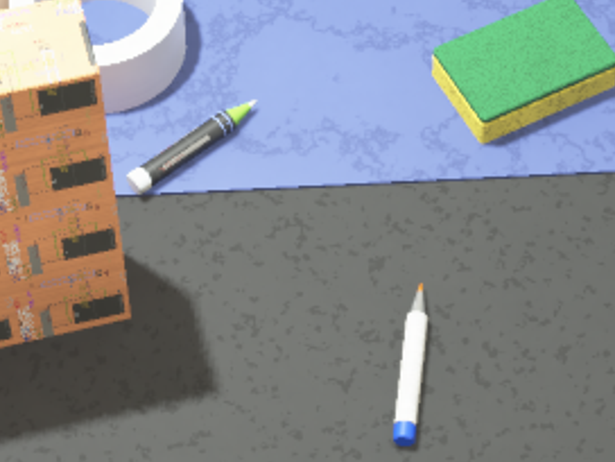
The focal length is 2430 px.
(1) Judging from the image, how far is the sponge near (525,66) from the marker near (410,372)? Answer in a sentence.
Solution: The distance separating the sponge near (525,66) and the marker near (410,372) is roughly 0.22 m.
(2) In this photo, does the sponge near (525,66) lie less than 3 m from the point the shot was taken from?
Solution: Yes.
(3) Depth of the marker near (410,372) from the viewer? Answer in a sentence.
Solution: Looking through the camera, the marker near (410,372) is about 1.38 m away.
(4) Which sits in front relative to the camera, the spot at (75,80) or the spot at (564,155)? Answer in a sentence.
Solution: In the depth comparison of the spot at (75,80) and the spot at (564,155), the closer one is the spot at (75,80).
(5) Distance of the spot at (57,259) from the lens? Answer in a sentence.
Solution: By my estimate, the spot at (57,259) is 1.35 m from the camera.
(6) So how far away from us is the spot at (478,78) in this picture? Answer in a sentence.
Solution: The camera is separated from the spot at (478,78) by 1.48 m.
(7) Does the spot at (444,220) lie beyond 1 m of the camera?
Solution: Yes.
